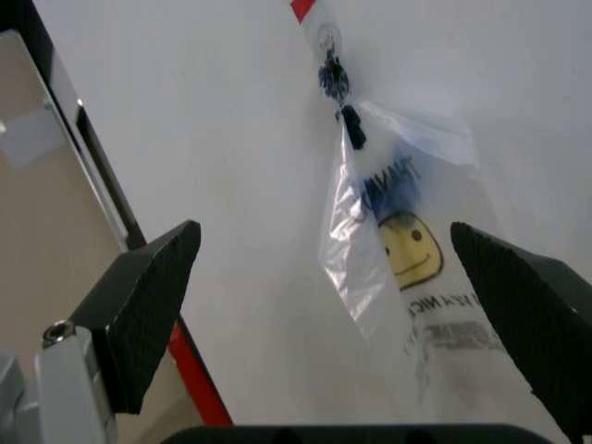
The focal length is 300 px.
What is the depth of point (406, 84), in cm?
36.3
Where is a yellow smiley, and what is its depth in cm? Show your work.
Position in the image: (413, 253)
Edges: (387, 255), (434, 238)
Apparent span = √((434 − 387)² + (255 − 238)²) = 50 px
True span ≈ 6.9 cm
Depth = focal length × true span ÷ apparent span = 300 × 6.9 ÷ 50 = 41.4 cm
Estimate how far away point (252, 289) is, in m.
0.692
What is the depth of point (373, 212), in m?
0.442
